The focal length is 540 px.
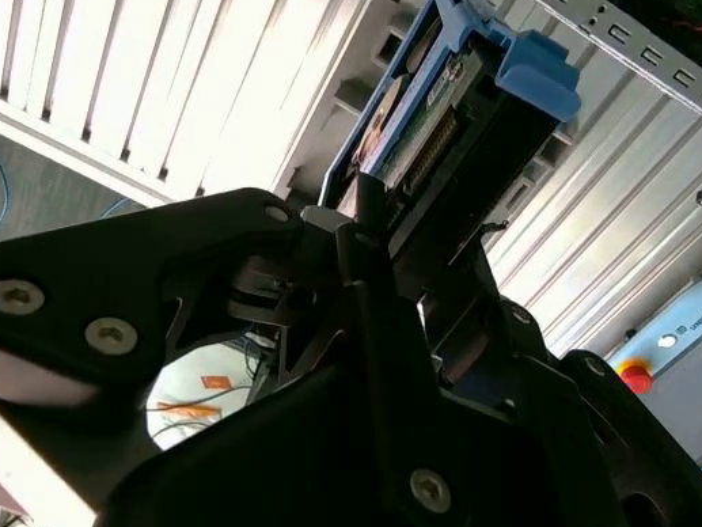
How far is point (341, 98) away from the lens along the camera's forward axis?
439 millimetres

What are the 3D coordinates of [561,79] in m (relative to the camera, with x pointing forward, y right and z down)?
(0.113, 0.045, -0.039)

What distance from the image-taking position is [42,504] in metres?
0.07

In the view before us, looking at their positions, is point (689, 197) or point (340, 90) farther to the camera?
point (689, 197)

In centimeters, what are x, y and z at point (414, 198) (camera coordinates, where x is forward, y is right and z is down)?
(13.5, 1.6, -1.6)

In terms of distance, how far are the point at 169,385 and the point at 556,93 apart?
1745 mm

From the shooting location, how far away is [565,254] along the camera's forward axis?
0.53 m

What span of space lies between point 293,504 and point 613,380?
8.1cm

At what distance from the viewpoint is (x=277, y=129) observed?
0.50m

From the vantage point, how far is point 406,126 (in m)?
0.16

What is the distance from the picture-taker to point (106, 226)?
8.8cm

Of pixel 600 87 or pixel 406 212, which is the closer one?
pixel 406 212

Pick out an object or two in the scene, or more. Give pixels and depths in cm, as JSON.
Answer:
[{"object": "disk", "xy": [432, 91], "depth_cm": 15.2}]

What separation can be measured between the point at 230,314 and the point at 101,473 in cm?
4.4

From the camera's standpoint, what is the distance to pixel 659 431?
104mm

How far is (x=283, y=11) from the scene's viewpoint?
1.460ft

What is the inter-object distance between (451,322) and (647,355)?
0.50 meters

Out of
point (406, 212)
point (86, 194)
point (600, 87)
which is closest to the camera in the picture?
point (406, 212)
